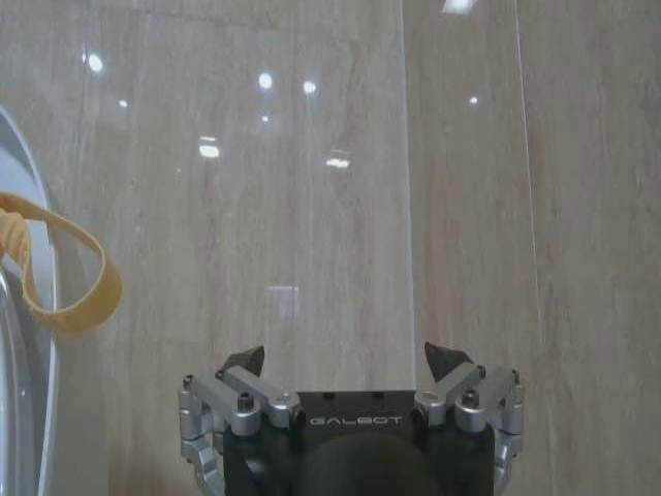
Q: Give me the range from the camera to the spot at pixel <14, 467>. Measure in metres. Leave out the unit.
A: 0.140
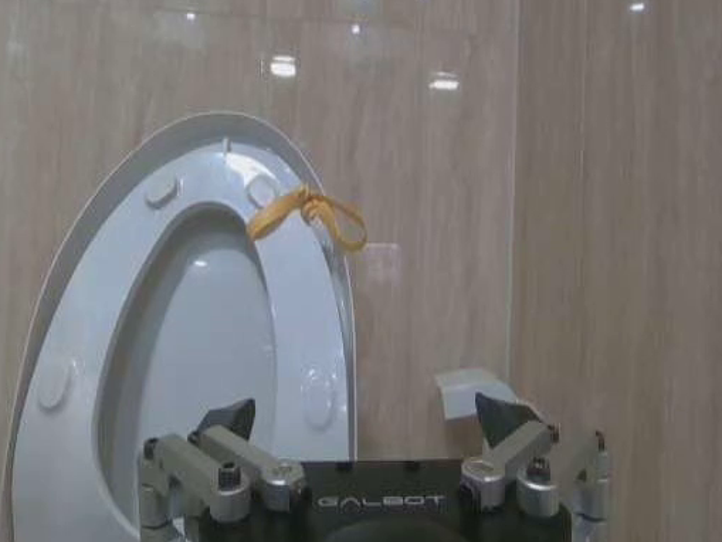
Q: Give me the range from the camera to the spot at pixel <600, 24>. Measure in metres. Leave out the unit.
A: 0.589
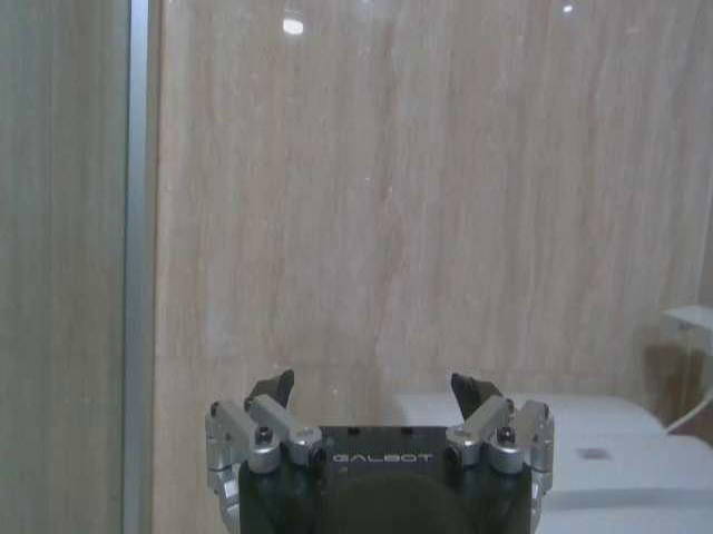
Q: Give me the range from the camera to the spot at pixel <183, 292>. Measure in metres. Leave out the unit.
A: 0.531
